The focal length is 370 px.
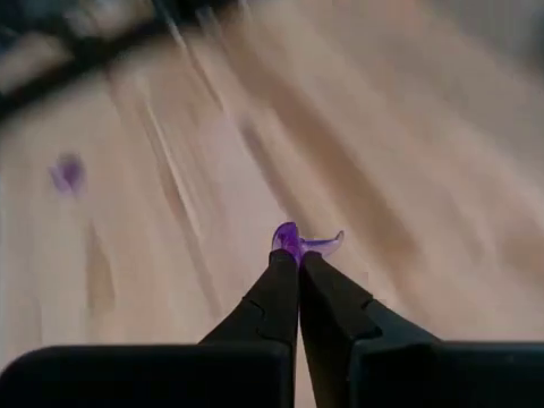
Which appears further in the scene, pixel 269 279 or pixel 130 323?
pixel 130 323

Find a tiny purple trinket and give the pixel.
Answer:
(289,239)

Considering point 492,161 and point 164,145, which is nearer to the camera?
point 492,161

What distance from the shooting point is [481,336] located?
264mm

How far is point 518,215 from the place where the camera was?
29.7cm

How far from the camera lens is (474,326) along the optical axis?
0.877 ft

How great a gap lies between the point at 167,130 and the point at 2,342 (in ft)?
0.919

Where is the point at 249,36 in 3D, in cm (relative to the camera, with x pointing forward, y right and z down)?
(48.8, -3.0, -22.4)

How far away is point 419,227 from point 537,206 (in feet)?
0.303

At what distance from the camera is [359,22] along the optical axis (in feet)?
1.474

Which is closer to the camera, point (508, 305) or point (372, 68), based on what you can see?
point (508, 305)

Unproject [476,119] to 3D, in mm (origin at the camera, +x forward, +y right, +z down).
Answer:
(347, 193, -80)

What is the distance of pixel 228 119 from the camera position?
42.6cm

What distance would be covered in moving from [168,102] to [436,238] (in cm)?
35.2

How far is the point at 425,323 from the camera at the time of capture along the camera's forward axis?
276 millimetres

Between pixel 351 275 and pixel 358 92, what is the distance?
8.05 inches

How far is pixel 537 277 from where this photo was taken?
273 mm

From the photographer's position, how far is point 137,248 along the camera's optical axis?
0.371m
